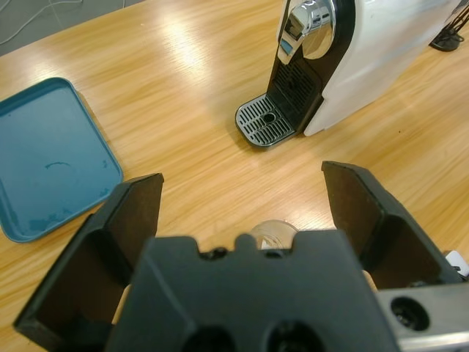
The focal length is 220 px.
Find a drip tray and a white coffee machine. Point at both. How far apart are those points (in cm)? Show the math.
Drip tray: at (264, 126), depth ≈ 34.3 cm
White coffee machine: at (344, 50), depth ≈ 20.8 cm
Gap in the image plane ≈ 6.9 cm
Depth gap = 34.3 − 20.8 = 13.5 cm
Total distance = √(gap in the image plane² + depth gap²) = √(6.9² + 13.5²) = 15.2 cm
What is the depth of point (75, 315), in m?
0.063
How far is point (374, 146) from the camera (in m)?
0.378
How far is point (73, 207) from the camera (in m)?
0.307
